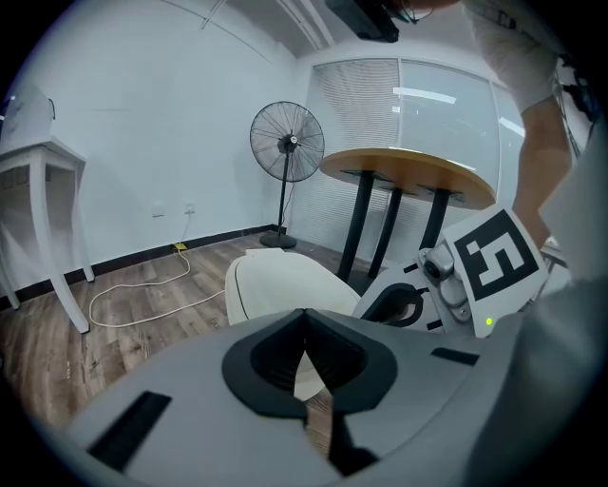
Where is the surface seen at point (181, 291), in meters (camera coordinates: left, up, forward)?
(0.705, -0.283, 0.661)

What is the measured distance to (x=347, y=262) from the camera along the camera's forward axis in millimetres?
901

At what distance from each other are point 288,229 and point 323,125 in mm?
1400

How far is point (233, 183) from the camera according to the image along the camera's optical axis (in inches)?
52.05

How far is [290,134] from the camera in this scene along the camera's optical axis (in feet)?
3.99

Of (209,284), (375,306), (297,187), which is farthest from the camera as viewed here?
(297,187)

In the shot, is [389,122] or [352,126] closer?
[389,122]

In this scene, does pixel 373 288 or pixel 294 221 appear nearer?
pixel 373 288

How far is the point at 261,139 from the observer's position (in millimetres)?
1146

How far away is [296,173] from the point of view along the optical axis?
1.39m

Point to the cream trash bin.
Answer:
(249,290)

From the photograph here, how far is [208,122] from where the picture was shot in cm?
88.2

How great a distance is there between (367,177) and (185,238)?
4.805 ft

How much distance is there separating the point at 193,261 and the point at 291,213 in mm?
1274

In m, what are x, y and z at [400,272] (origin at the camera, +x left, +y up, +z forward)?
(-0.114, -0.035, 0.150)

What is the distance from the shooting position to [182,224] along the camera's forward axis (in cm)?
101.7

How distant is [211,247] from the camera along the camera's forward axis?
1236 millimetres

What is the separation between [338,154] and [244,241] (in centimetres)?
133.7
